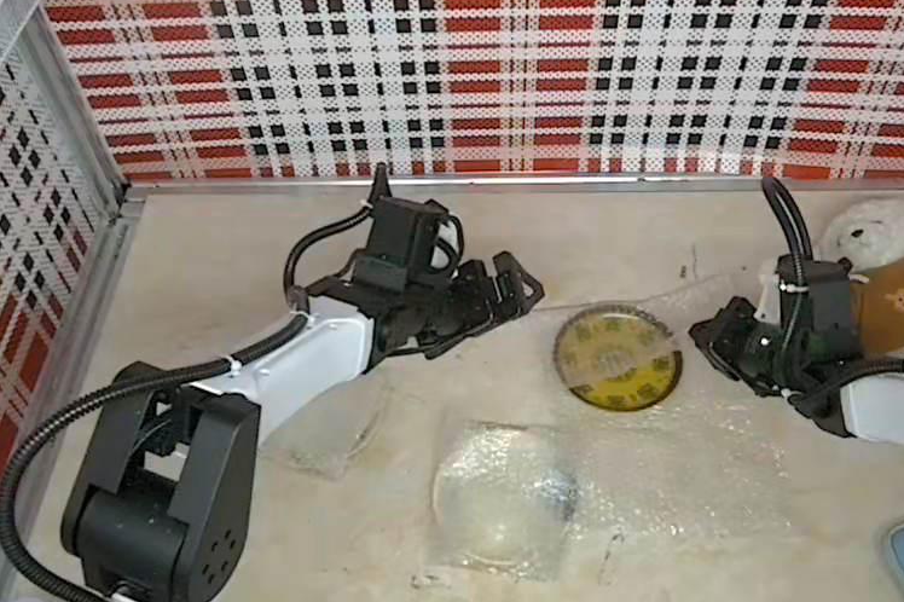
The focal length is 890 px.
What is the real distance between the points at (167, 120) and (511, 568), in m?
0.75
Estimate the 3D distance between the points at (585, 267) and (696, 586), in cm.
41.6
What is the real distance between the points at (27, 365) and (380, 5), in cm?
60.1
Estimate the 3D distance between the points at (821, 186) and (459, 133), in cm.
51.5
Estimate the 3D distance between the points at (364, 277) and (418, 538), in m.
0.30
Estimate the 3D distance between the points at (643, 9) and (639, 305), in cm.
36.0
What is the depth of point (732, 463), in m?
0.97
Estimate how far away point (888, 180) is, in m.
1.27
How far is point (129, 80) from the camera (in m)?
1.14
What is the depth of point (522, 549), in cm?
85.9
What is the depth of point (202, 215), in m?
1.23
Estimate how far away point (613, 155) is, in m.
1.27
